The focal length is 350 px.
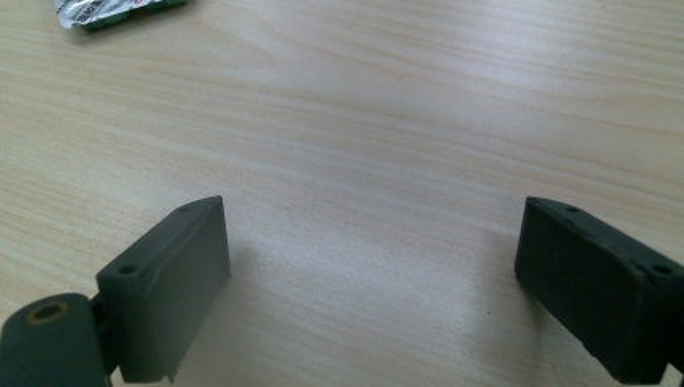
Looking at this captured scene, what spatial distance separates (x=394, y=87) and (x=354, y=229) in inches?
2.42

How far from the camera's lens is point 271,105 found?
0.430ft

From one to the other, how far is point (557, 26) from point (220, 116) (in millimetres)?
150

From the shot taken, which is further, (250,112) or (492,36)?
(492,36)

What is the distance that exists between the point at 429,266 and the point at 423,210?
1.8 cm

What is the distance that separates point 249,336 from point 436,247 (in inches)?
2.34

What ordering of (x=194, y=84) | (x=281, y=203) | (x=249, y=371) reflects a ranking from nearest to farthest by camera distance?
(x=249, y=371) → (x=281, y=203) → (x=194, y=84)

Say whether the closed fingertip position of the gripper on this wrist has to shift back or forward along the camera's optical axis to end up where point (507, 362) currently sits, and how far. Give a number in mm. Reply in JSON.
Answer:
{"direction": "back", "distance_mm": 20}

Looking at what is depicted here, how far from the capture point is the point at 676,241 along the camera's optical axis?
4.27 inches

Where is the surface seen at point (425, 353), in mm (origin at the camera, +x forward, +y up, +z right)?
(93, -43, 22)

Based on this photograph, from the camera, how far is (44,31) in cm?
15.0

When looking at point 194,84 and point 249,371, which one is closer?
point 249,371

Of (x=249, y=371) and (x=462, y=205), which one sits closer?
(x=249, y=371)

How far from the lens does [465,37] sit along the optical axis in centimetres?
15.1

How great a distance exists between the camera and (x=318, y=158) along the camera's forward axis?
4.73 inches

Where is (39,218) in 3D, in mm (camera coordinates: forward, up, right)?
(109, -8, -95)

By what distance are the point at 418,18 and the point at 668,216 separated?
12.0 cm

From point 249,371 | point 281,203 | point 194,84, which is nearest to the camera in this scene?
point 249,371

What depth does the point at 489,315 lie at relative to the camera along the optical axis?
0.098 metres

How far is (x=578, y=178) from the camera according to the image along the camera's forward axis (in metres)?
0.119

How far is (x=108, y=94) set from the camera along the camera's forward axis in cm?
13.3

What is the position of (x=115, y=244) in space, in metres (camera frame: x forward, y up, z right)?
(0.106, -0.016, -0.069)

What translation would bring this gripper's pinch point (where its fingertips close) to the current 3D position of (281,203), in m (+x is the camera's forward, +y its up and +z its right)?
(0.001, 0.003, -0.028)

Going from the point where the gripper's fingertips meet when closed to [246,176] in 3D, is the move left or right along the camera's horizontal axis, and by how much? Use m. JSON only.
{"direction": "left", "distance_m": 0.041}

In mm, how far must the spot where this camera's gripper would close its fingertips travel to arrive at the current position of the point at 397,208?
9

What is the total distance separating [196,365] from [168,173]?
61mm

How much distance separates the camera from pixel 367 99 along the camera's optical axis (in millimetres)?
133
